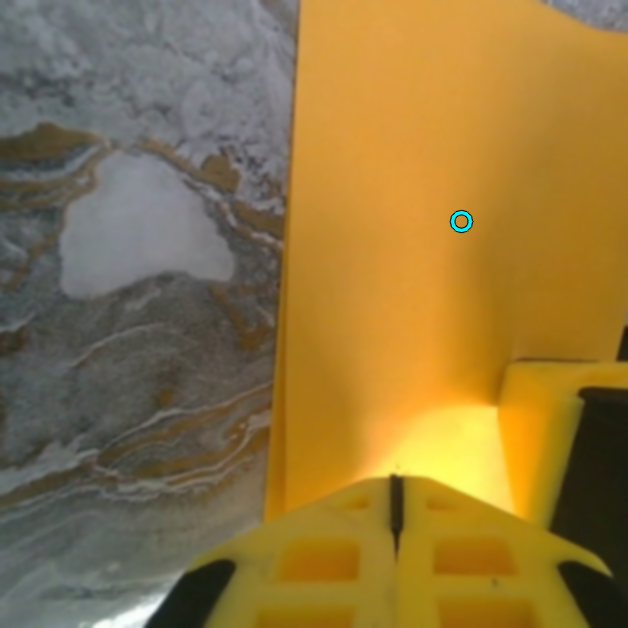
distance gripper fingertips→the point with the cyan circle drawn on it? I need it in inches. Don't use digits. two inches
